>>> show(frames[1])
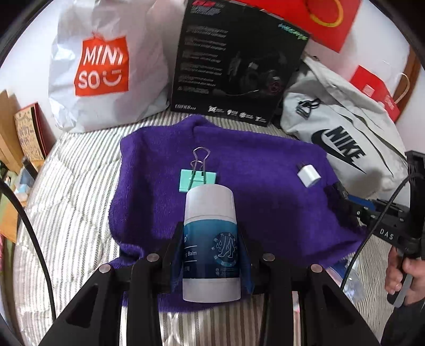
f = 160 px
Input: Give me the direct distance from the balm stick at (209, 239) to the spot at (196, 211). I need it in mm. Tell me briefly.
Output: I'd say 19mm.
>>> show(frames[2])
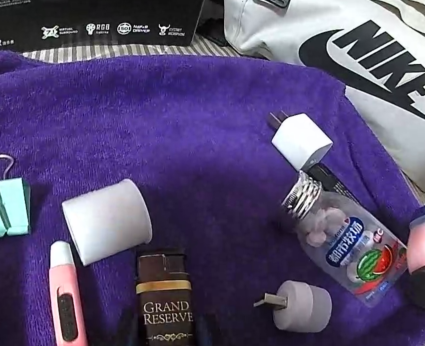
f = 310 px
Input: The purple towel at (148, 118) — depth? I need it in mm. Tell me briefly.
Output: Roughly 187mm.
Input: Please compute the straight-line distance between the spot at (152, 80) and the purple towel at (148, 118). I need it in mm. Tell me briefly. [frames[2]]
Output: Around 24mm, point to point.
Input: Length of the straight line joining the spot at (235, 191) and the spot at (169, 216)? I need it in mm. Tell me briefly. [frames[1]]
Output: I'd say 87mm.
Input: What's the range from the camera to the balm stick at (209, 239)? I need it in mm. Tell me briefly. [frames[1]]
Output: About 86mm from the camera.
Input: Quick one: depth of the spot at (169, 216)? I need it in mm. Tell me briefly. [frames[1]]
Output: It's roughly 171mm from the lens.
